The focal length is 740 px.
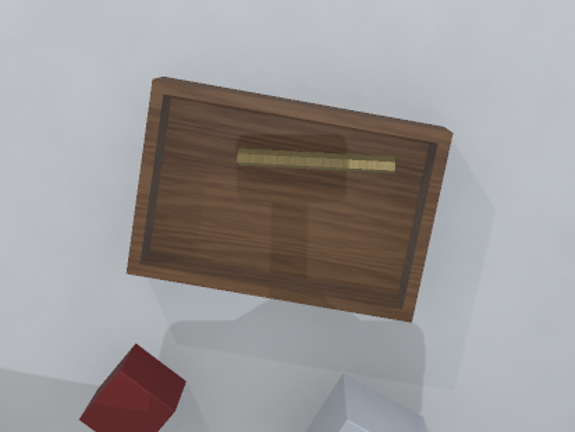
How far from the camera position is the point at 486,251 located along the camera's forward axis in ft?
1.099

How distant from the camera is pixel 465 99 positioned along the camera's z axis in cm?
32.0

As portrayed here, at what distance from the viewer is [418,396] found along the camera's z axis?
13.88 inches

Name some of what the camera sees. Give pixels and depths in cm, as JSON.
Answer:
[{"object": "tray", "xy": [284, 209], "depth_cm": 33.1}]

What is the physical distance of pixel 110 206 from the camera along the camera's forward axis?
33.6 centimetres

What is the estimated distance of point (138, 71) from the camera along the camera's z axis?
1.056ft

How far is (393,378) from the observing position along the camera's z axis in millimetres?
351

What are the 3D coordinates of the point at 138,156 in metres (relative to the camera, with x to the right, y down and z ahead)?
(-0.066, -0.026, 0.330)

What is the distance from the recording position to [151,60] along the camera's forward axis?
0.320 m

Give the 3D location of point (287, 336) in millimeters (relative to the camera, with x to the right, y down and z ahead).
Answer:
(0, 56, 348)

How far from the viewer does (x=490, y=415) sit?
1.161ft
